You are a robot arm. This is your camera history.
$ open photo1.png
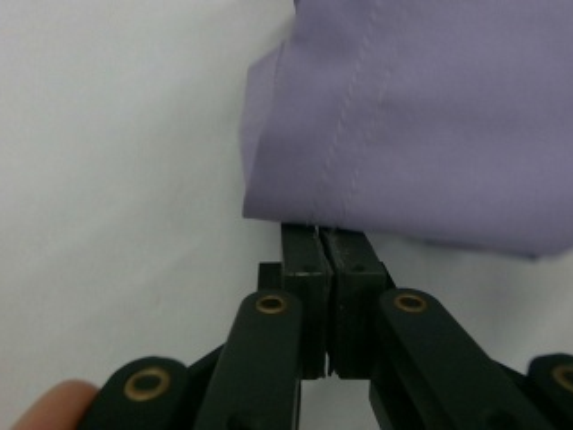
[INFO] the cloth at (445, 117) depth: 0.08 metres
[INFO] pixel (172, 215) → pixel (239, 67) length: 0.07 metres
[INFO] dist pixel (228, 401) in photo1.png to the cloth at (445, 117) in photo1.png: 0.07 metres
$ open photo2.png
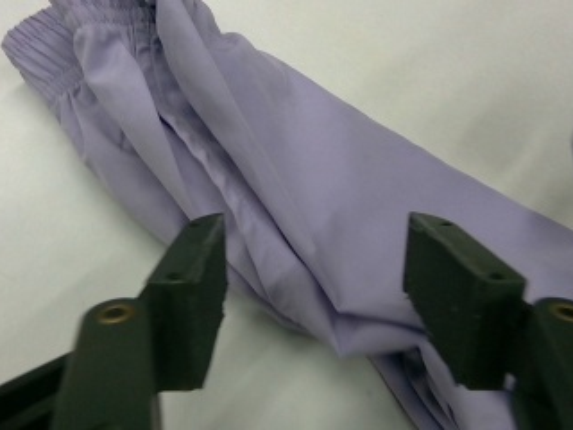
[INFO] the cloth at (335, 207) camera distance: 0.16 metres
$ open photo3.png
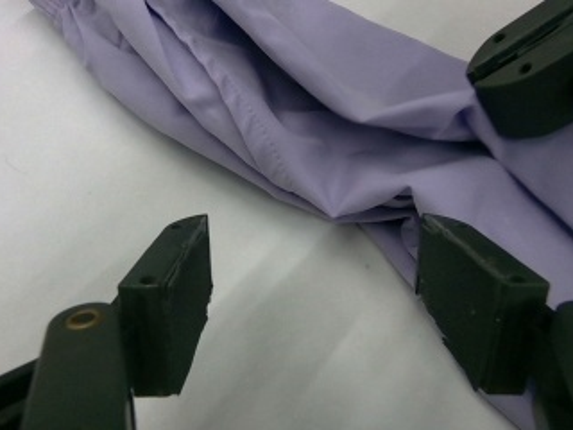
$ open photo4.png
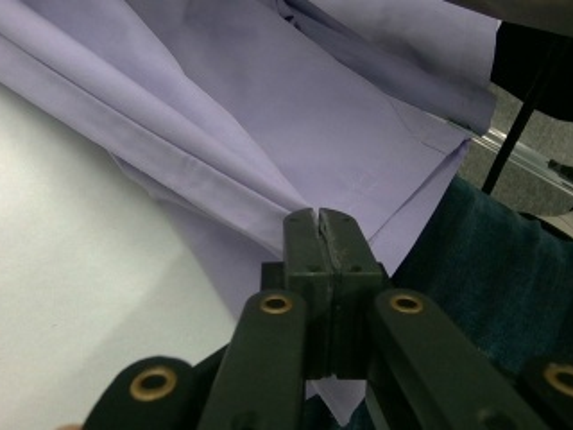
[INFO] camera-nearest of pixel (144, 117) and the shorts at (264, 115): pixel (144, 117)
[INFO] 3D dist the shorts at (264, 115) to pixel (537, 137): 1.43 metres
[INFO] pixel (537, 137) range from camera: 1.31 metres
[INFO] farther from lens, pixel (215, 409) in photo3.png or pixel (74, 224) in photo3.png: pixel (74, 224) in photo3.png
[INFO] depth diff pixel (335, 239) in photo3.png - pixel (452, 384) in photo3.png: 0.02 metres
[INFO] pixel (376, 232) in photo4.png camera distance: 0.16 metres
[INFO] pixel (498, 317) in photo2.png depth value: 0.07 metres
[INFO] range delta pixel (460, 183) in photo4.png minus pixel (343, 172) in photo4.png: 0.12 metres
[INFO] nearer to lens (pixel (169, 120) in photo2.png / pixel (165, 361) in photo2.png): pixel (165, 361) in photo2.png
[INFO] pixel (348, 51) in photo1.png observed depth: 0.09 metres
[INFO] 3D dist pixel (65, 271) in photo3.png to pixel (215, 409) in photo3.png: 0.07 metres
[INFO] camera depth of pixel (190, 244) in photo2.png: 0.08 metres
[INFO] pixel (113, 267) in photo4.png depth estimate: 0.14 metres
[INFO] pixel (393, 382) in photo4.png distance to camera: 0.07 metres
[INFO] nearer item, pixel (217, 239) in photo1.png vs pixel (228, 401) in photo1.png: pixel (228, 401) in photo1.png
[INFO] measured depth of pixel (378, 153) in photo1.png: 0.09 metres
